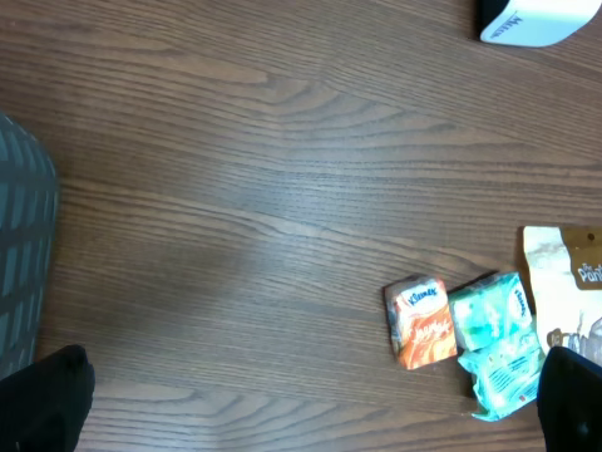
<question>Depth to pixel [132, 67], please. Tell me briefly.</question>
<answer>Looks like 33.5 cm.</answer>
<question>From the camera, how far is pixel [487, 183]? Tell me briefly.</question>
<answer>Approximately 40.7 cm.</answer>
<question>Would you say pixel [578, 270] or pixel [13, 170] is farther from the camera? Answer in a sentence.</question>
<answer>I think pixel [578, 270].</answer>
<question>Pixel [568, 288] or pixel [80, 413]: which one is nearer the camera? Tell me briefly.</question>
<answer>Closer: pixel [80, 413]</answer>
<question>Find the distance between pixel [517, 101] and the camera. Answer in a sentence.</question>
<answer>The depth is 41.3 cm.</answer>
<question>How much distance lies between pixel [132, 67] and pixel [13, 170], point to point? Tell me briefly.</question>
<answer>roughly 16.3 cm</answer>
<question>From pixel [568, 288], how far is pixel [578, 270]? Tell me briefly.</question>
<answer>Somewhere around 2.3 cm.</answer>
